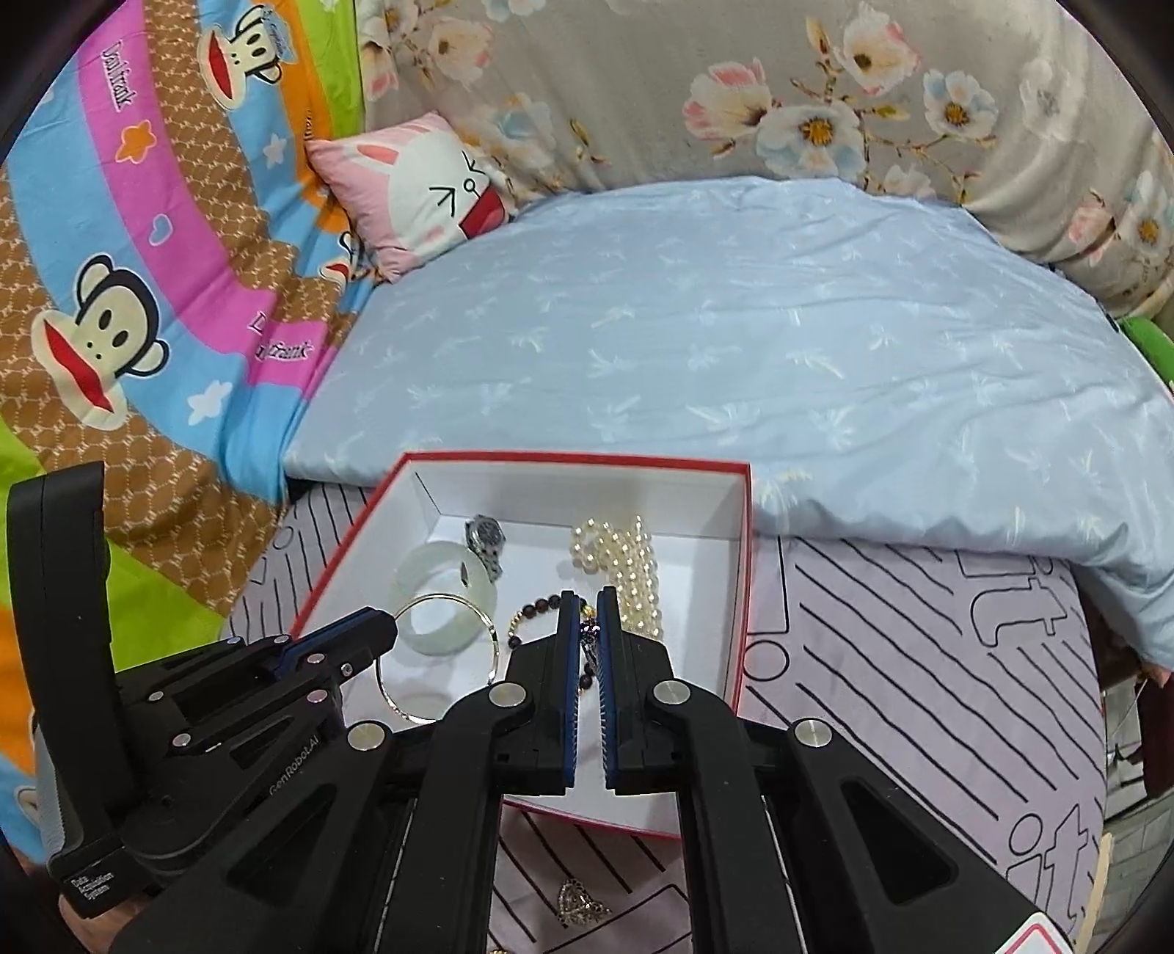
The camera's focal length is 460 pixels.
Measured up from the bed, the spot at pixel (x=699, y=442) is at 31 millimetres.
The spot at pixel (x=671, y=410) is 32 millimetres above the bed.
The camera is 232 millimetres above the bed.
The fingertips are 115 millimetres off the bed.
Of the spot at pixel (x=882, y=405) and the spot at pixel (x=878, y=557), the spot at pixel (x=878, y=557) is lower.
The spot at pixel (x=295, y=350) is 86 millimetres above the bed.
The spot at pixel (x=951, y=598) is 0 millimetres above the bed.
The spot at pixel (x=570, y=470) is 51 millimetres above the bed.
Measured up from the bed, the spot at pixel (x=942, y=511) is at 27 millimetres.
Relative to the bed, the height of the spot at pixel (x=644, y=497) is 33 millimetres.
